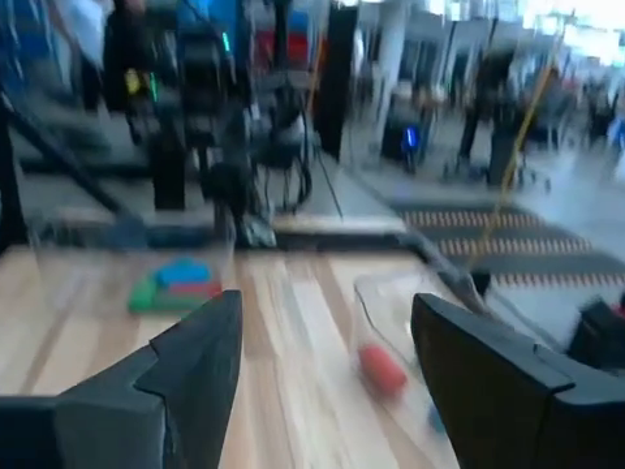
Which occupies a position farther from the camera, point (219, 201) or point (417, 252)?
point (417, 252)

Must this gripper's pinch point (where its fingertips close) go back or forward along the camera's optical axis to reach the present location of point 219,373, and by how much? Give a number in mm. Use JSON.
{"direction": "back", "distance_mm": 26}

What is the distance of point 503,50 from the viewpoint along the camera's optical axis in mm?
4846

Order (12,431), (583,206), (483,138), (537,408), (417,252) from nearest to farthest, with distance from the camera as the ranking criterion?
(12,431)
(537,408)
(417,252)
(583,206)
(483,138)

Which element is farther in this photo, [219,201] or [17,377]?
[219,201]

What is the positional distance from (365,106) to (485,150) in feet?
5.014

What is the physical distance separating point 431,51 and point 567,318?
3.487 meters

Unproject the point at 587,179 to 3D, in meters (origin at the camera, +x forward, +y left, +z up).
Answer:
(5.383, -3.436, 0.692)

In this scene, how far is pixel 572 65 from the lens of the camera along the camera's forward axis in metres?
4.948

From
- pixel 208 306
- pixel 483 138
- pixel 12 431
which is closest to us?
pixel 12 431

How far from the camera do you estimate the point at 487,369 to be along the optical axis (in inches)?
2.86

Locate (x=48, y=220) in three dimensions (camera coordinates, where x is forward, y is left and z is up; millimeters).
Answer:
(665, 430, 22)

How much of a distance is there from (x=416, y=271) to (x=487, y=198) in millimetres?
4307

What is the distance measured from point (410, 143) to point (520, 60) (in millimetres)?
1491

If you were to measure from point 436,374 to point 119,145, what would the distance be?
1.168m

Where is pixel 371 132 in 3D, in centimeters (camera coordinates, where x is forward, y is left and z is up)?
(519.6, -71.8, 124.8)

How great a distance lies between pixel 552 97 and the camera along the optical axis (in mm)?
4843

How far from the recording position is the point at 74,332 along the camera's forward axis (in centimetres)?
50.0

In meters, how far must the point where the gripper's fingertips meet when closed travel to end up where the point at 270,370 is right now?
0.409

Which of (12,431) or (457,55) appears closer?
(12,431)

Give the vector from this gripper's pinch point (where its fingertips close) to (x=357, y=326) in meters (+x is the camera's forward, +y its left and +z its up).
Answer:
(0.485, -0.057, -0.110)

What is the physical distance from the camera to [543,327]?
7.925 ft

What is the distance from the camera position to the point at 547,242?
12.085 feet

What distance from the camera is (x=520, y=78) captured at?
4.909m

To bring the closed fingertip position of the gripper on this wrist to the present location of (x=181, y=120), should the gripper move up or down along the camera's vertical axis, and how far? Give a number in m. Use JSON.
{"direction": "up", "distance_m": 0.155}

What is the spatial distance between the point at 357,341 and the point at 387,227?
1.398 feet

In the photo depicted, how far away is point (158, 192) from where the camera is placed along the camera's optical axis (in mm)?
1072
